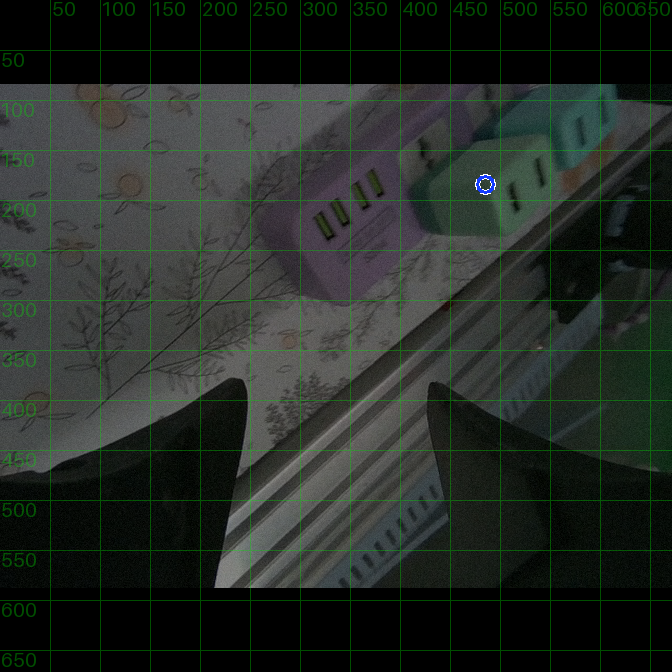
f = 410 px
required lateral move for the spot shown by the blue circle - right
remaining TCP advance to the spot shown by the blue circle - 2.4 inches
